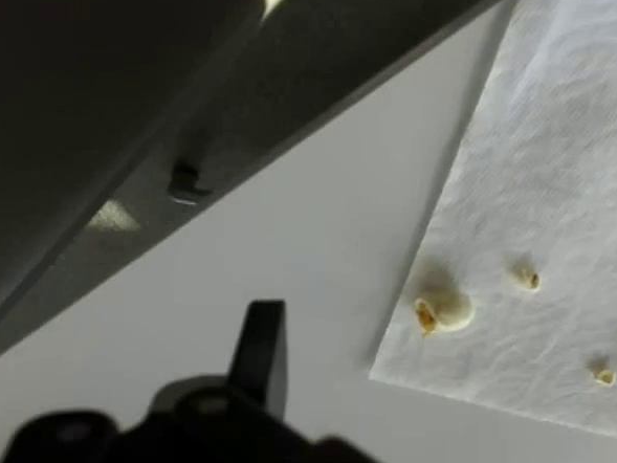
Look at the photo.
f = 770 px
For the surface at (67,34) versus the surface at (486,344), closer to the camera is the surface at (486,344).
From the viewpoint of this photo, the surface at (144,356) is 11.8 in away.
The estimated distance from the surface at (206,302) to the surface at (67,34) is 11.9 in.
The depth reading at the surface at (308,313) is 11.4 in.
